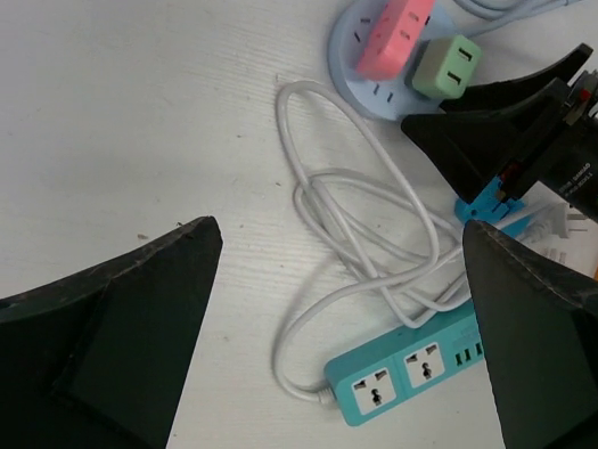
Would moving the gripper right in the camera's view bring it closer to the teal power strip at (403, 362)?
Answer: Yes.
Is the teal power strip lost if only the right half of the frame is kept?
Answer: No.
